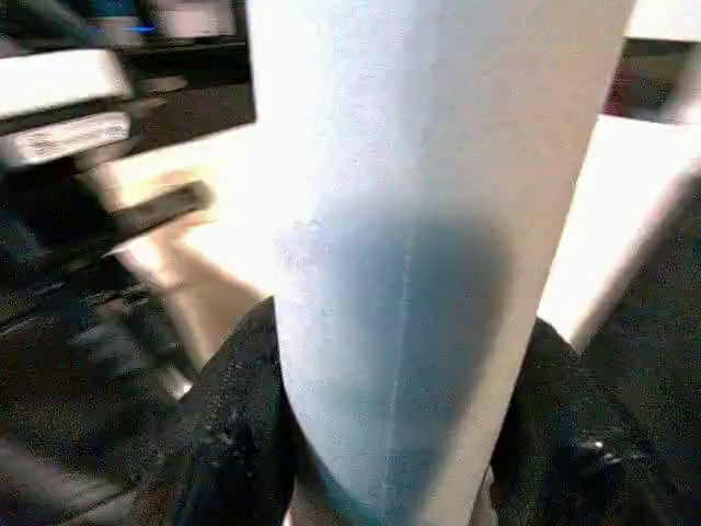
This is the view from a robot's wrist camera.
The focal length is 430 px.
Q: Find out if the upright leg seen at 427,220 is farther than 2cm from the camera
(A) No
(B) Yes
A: (B) Yes
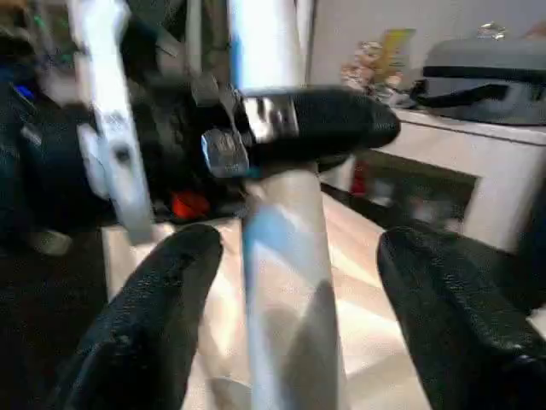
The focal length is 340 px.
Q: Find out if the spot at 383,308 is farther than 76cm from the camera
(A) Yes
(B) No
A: (B) No
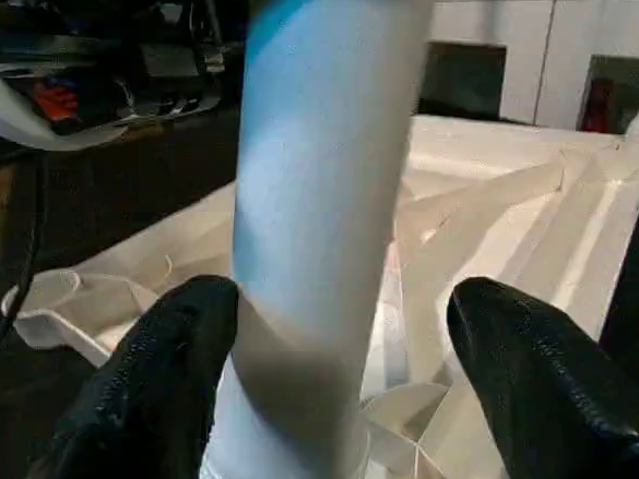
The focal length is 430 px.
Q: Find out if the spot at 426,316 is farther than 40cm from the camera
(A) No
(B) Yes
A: (A) No
